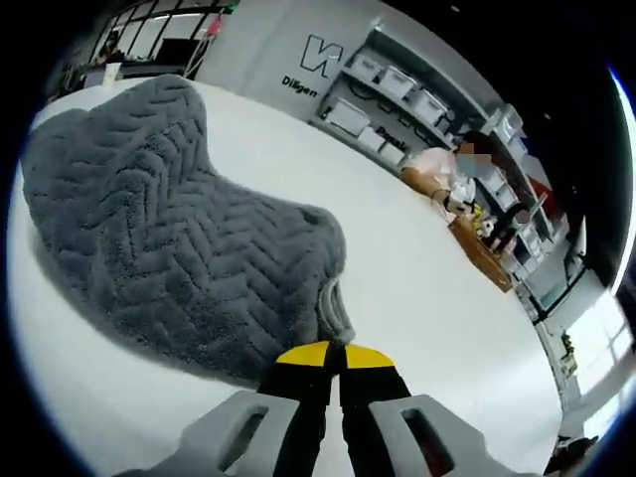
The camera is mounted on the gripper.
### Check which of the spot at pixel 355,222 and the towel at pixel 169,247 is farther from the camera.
spot at pixel 355,222

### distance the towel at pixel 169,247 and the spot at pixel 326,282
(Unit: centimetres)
10.2

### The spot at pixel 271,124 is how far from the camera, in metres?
0.489

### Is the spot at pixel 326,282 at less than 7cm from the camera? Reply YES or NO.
NO

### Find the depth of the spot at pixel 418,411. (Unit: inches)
2.0

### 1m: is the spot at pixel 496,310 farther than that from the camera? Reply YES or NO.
NO

